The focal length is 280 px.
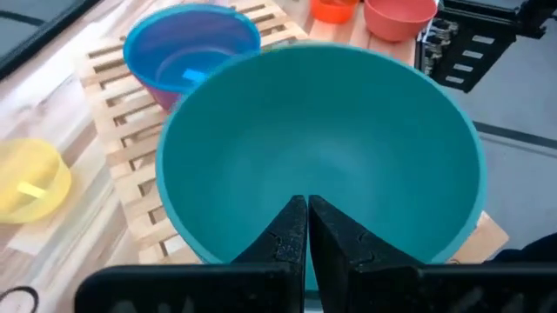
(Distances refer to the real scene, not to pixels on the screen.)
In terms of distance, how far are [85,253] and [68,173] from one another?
0.124m

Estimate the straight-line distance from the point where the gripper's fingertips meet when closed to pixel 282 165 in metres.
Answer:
0.087

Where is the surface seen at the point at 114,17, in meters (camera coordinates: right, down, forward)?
(-0.333, -0.282, 0.556)

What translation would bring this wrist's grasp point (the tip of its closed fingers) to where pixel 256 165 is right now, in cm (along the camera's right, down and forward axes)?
(-2.7, -1.5, 8.1)

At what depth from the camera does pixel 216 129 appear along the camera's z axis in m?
0.171

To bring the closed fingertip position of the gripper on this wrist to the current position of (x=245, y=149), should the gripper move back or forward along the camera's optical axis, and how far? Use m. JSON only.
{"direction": "forward", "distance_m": 0.081}

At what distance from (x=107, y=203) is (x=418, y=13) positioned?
757 millimetres

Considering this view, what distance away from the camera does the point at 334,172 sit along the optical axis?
19.2 cm

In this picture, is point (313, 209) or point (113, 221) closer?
point (313, 209)

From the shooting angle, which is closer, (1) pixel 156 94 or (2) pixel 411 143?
(2) pixel 411 143

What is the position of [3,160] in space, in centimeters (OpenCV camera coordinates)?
(-39.9, 0.2, 40.1)

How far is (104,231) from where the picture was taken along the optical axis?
0.371 m

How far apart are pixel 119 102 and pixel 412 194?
26.0 cm

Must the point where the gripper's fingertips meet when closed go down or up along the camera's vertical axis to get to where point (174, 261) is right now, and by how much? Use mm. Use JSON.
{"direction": "down", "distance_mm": 55}

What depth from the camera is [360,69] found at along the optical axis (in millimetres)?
174

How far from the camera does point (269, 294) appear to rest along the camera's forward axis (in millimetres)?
36

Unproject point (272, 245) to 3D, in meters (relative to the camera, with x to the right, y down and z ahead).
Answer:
(-0.002, 0.020, 0.066)

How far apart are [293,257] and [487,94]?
2340mm

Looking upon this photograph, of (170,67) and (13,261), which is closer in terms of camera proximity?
(170,67)

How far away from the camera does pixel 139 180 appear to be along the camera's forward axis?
0.755 feet

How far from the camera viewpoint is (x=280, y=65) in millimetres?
176

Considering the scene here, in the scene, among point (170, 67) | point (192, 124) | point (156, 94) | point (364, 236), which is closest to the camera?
point (364, 236)

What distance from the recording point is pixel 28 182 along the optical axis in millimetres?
390

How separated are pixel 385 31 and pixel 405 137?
1.750 ft

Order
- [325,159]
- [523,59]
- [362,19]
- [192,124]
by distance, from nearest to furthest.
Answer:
[192,124]
[325,159]
[362,19]
[523,59]

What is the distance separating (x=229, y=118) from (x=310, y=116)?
0.184ft

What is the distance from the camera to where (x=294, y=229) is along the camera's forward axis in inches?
2.96
